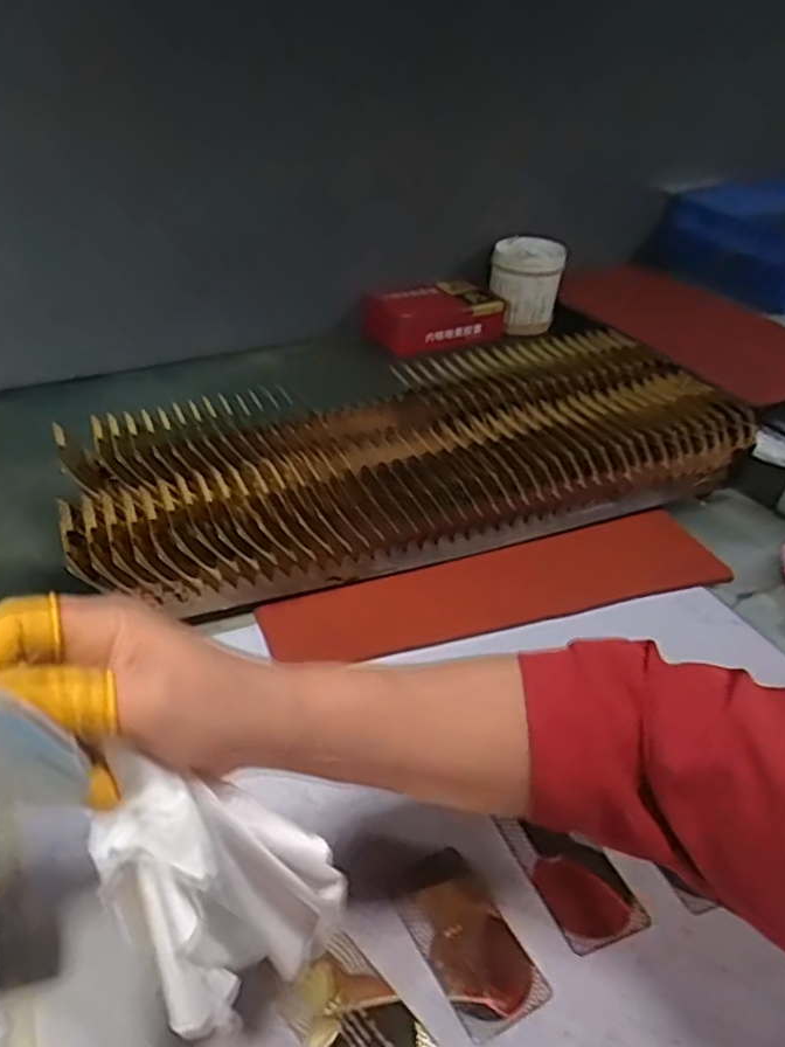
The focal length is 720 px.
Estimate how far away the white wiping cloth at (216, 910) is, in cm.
28.7
